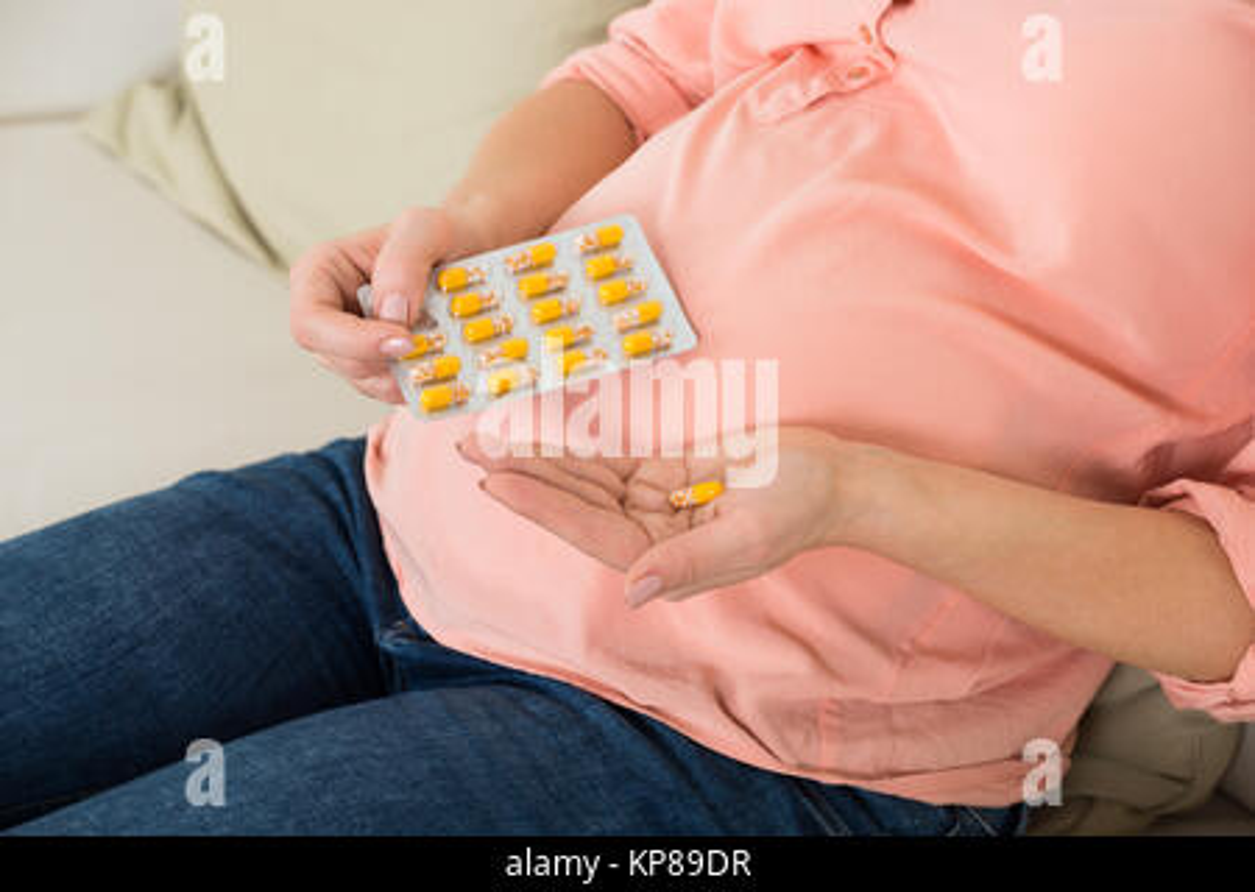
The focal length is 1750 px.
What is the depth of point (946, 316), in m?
0.73
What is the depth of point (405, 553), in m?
0.85
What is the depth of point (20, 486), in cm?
100.5
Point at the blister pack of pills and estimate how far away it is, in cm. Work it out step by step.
Pixel: (539, 319)
Edge pixels: (394, 363), (667, 282)
Apparent size = √((667 − 394)² + (363 − 282)²) = 285 px
Physical size ≈ 12.5 cm
Depth = focal length × physical size ÷ apparent size = 1750 × 12.5 ÷ 285 = 76.8 cm
